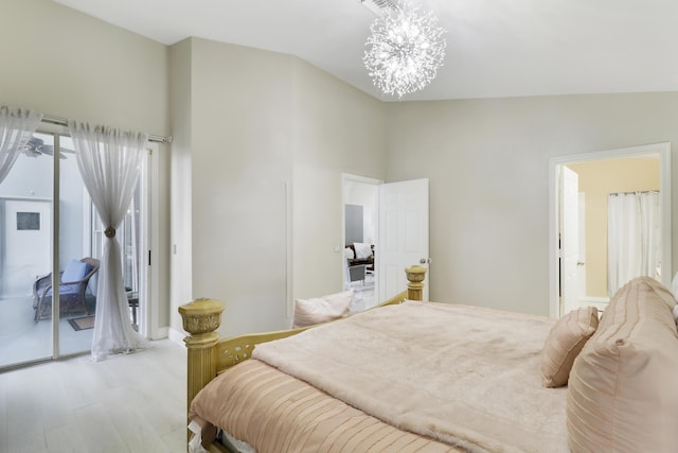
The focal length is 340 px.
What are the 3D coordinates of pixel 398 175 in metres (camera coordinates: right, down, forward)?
(0.87, -0.74, 4.94)

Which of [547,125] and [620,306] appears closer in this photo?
[620,306]

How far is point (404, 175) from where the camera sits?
4.88 metres

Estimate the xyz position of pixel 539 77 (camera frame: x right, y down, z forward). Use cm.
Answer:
(201, -148, 338)

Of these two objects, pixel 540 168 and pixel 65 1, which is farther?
pixel 540 168

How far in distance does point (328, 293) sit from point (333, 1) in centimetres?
306

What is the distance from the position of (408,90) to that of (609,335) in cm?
370

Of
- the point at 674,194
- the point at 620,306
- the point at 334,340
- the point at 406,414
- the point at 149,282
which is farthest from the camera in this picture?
the point at 149,282

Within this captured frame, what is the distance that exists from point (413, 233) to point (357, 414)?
144 inches

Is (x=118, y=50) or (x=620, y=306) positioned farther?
(x=118, y=50)

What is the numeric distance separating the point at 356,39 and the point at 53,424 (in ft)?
12.8

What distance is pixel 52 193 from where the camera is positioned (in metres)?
3.17

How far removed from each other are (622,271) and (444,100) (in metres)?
3.89

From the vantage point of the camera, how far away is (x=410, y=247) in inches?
180

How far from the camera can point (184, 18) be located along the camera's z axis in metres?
3.12

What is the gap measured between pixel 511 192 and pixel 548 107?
0.98 meters

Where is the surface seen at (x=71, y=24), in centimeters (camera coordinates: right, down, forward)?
(-249, -187, 315)

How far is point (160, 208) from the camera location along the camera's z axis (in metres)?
3.76

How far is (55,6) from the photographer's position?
3.06 meters

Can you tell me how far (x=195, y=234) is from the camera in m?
3.37

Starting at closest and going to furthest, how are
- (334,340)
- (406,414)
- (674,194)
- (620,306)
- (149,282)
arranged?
(406,414) < (620,306) < (334,340) < (674,194) < (149,282)

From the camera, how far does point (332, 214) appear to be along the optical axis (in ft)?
14.1

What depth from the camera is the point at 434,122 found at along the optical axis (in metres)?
4.55
